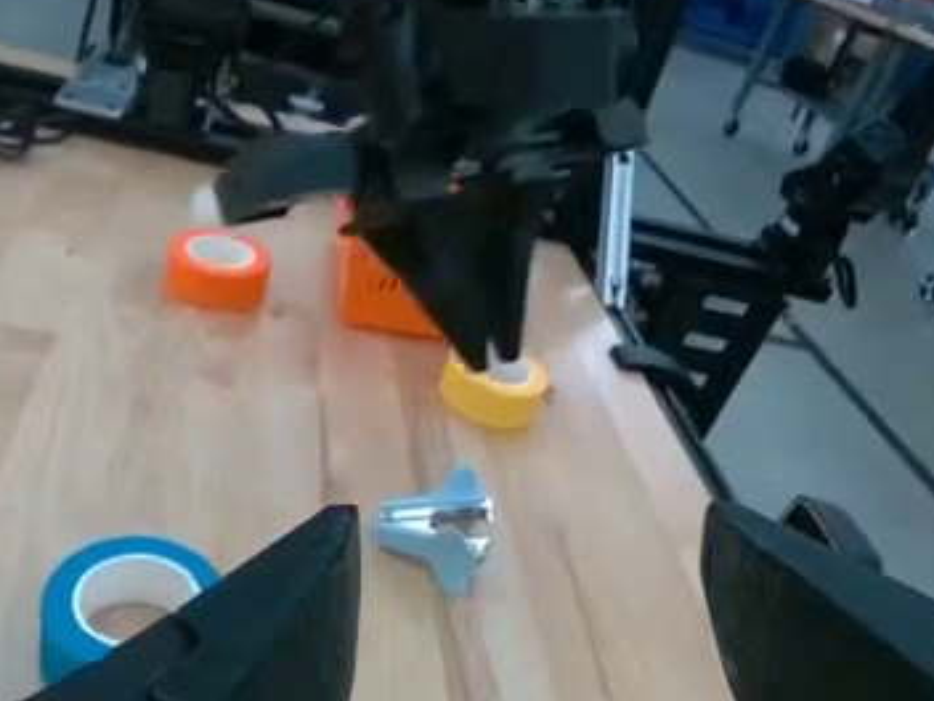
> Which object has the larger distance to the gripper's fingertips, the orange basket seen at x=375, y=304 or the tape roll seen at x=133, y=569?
orange basket
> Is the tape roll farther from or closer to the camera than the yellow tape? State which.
closer
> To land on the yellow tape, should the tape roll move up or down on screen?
up
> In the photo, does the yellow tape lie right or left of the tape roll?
right
